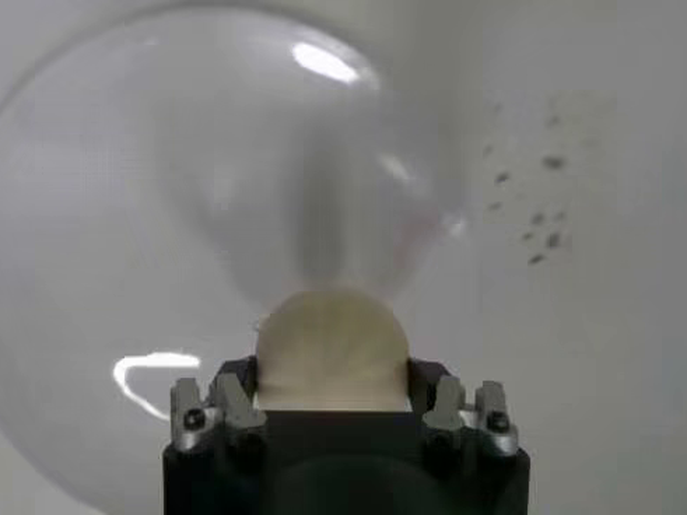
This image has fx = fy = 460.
How far does the surface at (91,302) sit from the surface at (570,365), in cm? Answer: 32.0 centimeters
Give a pixel on a plate, and its distance along the optical axis in cm. Answer 'none' if you can't see it. Answer: (137,251), 27.2 centimeters
Give the depth of the surface at (56,361) relative to the camera. Measure in cm. Answer: 26.3 centimeters
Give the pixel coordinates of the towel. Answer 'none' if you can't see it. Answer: none
